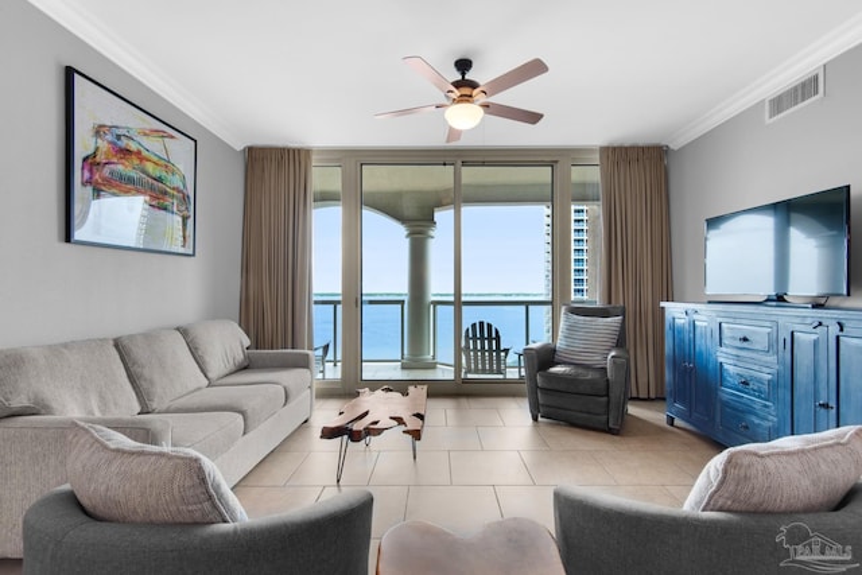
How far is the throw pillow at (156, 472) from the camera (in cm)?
87.0
